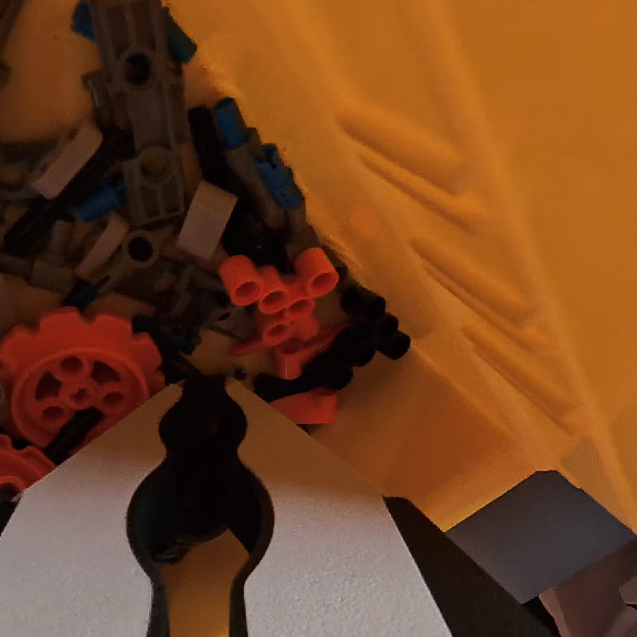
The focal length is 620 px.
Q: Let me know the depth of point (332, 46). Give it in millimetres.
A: 71 mm
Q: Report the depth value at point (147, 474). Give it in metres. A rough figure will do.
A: 0.09 m
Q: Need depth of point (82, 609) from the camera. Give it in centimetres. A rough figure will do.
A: 7 cm
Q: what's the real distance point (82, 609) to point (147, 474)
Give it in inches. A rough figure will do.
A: 1 in
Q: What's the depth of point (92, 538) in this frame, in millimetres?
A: 79 mm
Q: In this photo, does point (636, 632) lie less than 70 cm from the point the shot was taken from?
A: yes
